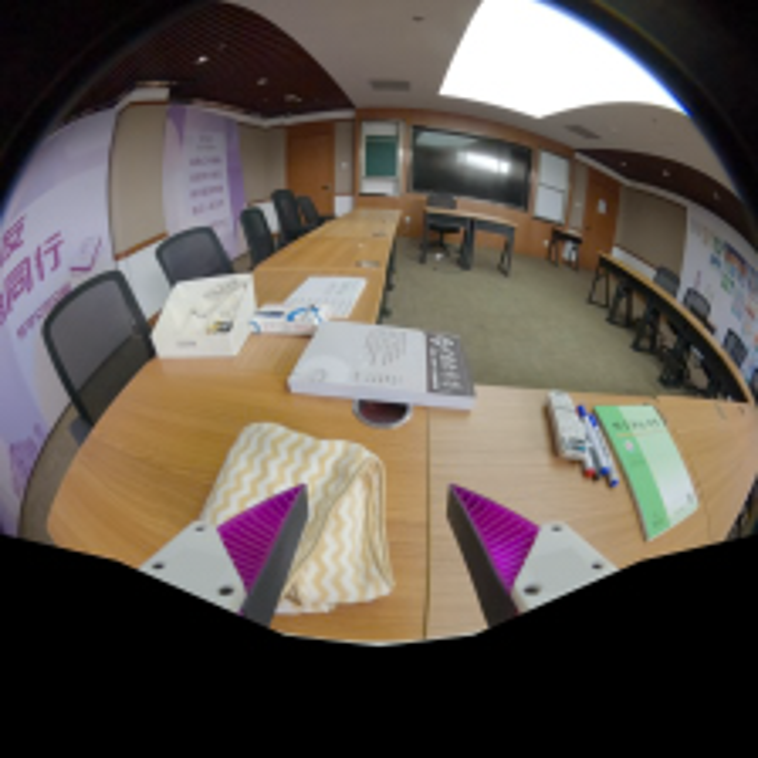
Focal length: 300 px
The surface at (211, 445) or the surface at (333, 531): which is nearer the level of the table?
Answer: The surface at (211, 445).
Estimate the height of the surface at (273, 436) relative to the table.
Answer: 2.8 inches.
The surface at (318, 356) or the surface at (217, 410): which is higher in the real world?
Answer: The surface at (318, 356).
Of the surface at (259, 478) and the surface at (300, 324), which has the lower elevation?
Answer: The surface at (300, 324).
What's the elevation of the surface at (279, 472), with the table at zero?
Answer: 2.4 inches.
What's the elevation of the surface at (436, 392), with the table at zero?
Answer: 1.0 inches.
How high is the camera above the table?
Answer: 11.9 inches.
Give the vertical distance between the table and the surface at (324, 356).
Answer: 1.0 inches.
